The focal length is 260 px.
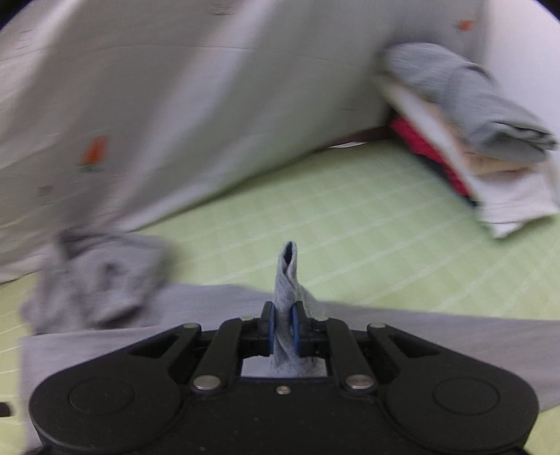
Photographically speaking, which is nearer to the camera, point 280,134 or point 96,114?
point 96,114

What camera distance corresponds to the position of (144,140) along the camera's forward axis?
11.87 inches

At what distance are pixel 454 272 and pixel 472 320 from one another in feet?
0.210

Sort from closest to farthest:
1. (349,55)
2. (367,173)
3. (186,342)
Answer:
(186,342) → (349,55) → (367,173)

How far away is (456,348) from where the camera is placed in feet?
0.605

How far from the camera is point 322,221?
0.333m

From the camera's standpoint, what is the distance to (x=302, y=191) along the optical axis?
385 mm

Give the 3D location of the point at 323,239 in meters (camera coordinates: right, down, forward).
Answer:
(0.044, -0.002, 0.309)

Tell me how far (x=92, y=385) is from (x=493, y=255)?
1.223ft

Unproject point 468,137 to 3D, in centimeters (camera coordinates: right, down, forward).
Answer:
(19.5, -11.2, 21.2)

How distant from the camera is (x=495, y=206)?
9.64 inches

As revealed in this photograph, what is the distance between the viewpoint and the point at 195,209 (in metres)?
0.389

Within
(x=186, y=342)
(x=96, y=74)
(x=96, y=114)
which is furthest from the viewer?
(x=96, y=114)

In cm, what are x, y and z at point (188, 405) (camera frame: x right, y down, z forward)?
(-2.2, 3.6, 4.6)

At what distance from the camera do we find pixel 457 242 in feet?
0.905

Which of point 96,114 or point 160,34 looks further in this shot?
point 96,114

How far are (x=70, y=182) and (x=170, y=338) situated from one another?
1.276ft

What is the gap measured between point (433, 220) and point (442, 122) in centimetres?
13.6

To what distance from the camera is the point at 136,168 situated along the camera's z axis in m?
0.325

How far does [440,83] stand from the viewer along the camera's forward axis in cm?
23.5

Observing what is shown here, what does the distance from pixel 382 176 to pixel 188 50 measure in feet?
1.121

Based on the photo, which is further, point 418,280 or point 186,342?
point 418,280

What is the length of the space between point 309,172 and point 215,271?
0.234 metres
